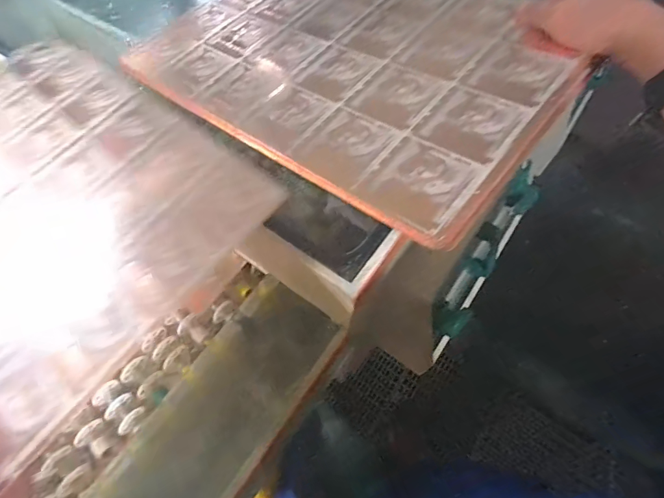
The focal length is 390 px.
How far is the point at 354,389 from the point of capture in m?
1.37

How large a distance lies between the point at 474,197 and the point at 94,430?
52.7 cm

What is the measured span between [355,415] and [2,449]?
1.19 metres

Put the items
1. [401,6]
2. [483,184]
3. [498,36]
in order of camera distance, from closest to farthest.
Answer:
[483,184], [498,36], [401,6]

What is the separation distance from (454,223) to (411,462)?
3.932 feet

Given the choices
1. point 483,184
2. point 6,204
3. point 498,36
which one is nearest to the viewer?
point 483,184

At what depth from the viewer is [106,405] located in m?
0.51

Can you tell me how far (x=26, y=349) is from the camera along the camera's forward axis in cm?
32.9

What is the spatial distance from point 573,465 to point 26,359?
93.4 centimetres

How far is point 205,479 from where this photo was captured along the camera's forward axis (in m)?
0.46

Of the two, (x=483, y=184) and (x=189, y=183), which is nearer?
(x=483, y=184)

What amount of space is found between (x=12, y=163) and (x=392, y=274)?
0.74 m

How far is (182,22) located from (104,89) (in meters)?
0.18

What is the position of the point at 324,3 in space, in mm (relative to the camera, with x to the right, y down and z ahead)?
(-12, -344, 534)

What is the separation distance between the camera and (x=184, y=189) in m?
0.39

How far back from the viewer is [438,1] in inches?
19.49

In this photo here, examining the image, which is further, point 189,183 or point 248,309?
point 248,309

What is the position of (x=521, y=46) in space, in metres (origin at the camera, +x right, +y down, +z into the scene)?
(0.204, -0.220, 0.436)

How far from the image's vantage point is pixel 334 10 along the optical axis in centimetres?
51.9

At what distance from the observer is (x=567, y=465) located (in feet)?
2.75

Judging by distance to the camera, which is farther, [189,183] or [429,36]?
[429,36]

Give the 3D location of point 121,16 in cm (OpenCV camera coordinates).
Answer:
(-35.4, -39.1, 61.0)

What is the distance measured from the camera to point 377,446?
4.427 ft
